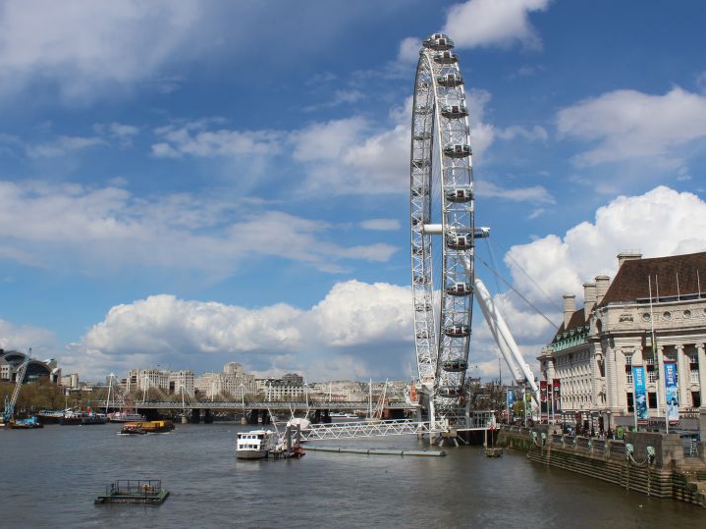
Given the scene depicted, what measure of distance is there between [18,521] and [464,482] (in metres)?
30.6

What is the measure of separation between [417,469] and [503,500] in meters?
19.7

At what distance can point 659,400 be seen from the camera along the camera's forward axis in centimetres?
8078

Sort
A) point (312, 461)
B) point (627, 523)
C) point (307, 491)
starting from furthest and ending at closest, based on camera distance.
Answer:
point (312, 461) → point (307, 491) → point (627, 523)

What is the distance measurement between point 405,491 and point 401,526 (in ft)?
42.7

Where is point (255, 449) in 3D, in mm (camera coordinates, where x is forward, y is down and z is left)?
(76128, 18009, 9505)

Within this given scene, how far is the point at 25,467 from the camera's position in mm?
66881

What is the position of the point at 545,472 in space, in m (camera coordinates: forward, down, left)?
(62.46, 16.37, -15.09)

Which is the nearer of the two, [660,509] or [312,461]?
[660,509]

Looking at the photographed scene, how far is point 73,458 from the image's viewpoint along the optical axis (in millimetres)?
78214

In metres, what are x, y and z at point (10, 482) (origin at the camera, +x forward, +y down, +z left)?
(55.49, 15.74, 24.74)

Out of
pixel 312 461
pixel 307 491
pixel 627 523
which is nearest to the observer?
pixel 627 523

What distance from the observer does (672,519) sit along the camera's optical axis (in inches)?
1495

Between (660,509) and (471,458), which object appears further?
(471,458)

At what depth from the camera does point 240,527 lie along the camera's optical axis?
3868 cm

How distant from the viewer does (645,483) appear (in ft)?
149

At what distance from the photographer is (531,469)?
6523 cm

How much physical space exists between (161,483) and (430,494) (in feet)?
62.8

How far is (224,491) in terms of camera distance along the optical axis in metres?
52.3

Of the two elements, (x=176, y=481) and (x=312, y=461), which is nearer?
(x=176, y=481)

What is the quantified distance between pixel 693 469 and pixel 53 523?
3313cm

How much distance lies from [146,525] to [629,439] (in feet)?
95.4

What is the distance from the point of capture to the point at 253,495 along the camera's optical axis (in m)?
50.4
